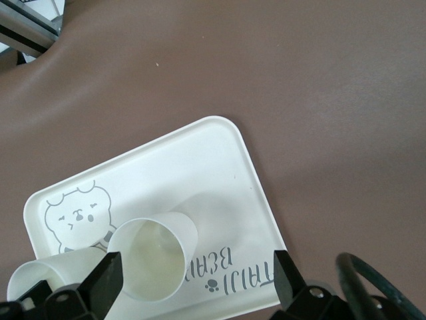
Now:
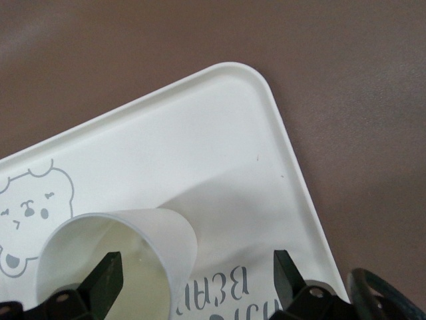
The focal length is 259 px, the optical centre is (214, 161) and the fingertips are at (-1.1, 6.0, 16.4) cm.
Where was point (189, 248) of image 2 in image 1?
[193, 237]
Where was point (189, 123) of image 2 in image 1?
[188, 154]
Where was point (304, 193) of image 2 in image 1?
[263, 198]
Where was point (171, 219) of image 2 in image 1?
[180, 218]
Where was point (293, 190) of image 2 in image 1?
[257, 196]
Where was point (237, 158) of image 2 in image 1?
[221, 177]
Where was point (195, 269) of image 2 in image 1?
[196, 250]
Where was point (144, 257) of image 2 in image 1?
[162, 244]
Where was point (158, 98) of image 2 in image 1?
[166, 139]
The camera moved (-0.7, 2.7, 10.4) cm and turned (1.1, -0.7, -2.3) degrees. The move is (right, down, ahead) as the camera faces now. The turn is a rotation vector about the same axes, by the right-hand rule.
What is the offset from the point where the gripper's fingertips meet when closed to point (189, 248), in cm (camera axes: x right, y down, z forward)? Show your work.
In image 1: (193, 237)
Lens distortion: small
With the camera's turn undone = (193, 237) rotated by (-1.1, 0.7, 2.3) degrees = (193, 242)
Shift in y = 242 - 248 = -6 px, too small to triangulate
Depth: about 18.0 cm
Right of the camera = (x - centre x) * depth / focal length = (189 - 214) * 18.0 / 259 = -1.7 cm
Down from the camera = (y - centre y) * depth / focal length = (248 - 161) * 18.0 / 259 = 6.0 cm
From the fingertips = (right, down, depth) - fingertips = (-1.7, 6.0, 18.0) - (-1.1, 6.0, 16.4) = (-0.6, 0.0, 1.6) cm
Between the fingers? no
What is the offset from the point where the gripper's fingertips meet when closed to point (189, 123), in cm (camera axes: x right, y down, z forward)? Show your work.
In image 1: (188, 154)
Lens distortion: small
With the camera's turn undone = (188, 154) rotated by (-1.1, 0.7, 2.3) degrees = (191, 158)
Shift in y = 158 - 123 = 35 px
Pixels from centre = 158 - 161 = -3 px
Depth = (focal length * move down - pixels from centre * move ahead) / shift = (259 * 2.7 - (-3) * 10.4) / 35 = (699.3 - (-31.2)) / 35 = 730.5 / 35 = 20.9 cm
Right of the camera = (x - centre x) * depth / focal length = (189 - 214) * 20.9 / 259 = -2.0 cm
Down from the camera = (y - centre y) * depth / focal length = (123 - 161) * 20.9 / 259 = -3.1 cm
From the fingertips = (right, down, depth) - fingertips = (-2.0, -3.1, 20.9) - (-1.1, 6.0, 16.4) = (-0.9, -9.1, 4.5) cm
Between the fingers? no
